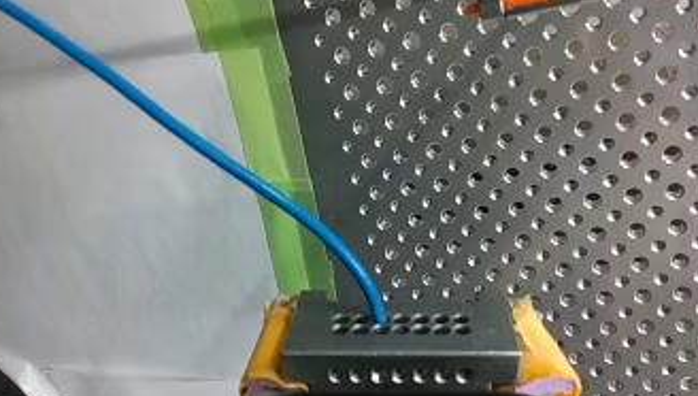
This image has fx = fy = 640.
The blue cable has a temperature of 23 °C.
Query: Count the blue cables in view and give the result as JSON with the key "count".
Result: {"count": 1}
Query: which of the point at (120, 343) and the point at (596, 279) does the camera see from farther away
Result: The point at (120, 343)
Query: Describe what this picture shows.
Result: A blue cable runs down to a dark block with rows of holes, held between two yellowish gripper fingers, above a perforated metal surface and a pale sheet edged with green tape.
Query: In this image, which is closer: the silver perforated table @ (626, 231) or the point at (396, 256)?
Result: The silver perforated table @ (626, 231)
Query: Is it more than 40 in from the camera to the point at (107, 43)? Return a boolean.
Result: False
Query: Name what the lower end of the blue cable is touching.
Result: the dark block with rows of holes
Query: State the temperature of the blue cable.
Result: 23 °C
